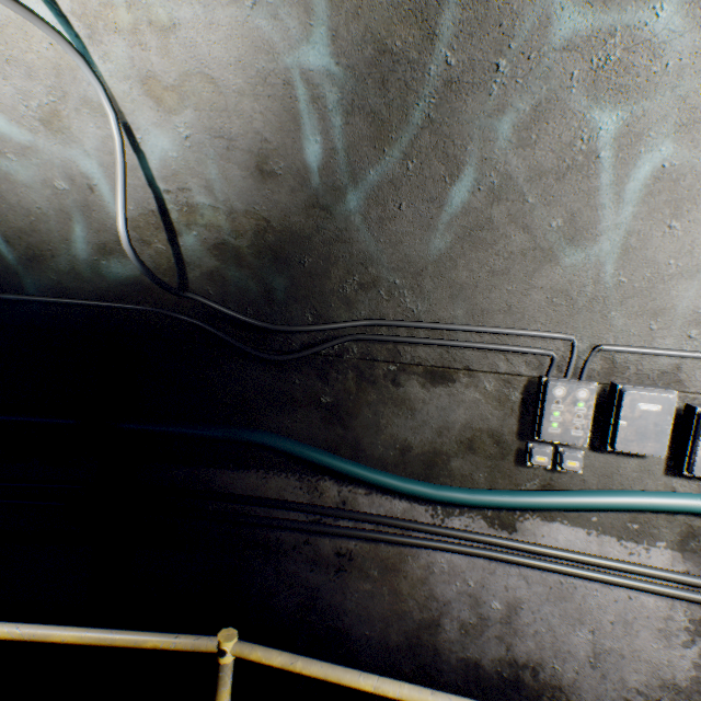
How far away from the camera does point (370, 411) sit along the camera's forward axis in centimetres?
250

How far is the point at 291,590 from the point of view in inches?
102

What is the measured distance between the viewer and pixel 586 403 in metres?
2.08

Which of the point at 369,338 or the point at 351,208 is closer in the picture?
the point at 351,208

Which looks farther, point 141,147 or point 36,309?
point 36,309

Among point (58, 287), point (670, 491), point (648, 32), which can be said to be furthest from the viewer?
point (58, 287)

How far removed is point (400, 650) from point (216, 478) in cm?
180

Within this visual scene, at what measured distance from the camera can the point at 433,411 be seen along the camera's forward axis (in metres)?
2.42

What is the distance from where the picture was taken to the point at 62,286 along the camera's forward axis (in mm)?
2324

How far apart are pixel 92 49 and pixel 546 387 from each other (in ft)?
9.45

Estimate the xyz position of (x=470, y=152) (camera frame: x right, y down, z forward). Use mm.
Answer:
(590, -973, 1726)

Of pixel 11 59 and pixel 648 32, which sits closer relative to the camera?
pixel 648 32

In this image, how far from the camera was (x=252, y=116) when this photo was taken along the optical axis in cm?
175

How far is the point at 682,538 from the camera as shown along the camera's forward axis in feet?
7.00

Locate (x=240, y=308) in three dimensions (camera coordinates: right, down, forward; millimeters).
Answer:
(-751, -288, 2391)

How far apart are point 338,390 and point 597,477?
1761 mm

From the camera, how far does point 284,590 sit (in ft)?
8.53

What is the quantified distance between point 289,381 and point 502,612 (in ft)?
7.03

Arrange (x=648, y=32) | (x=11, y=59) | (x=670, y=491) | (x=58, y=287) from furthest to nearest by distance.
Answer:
(x=58, y=287), (x=670, y=491), (x=11, y=59), (x=648, y=32)

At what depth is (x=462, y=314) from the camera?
2.23m

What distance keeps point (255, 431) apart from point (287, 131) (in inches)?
72.8

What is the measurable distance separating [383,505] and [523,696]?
151 cm

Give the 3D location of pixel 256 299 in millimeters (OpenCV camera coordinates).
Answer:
(-631, -343, 2363)
